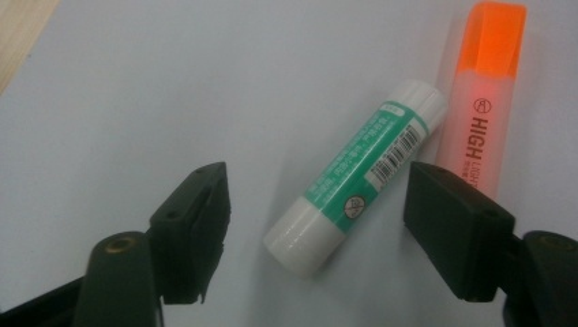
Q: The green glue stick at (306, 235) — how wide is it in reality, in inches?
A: 0.9 in
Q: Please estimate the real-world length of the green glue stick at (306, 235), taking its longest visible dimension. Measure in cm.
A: 9.6 cm
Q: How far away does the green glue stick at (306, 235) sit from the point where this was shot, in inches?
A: 4.6 in
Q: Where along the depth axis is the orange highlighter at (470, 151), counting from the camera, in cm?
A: 12.4 cm
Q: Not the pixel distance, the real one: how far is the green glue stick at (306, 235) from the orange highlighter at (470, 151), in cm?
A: 7.8 cm
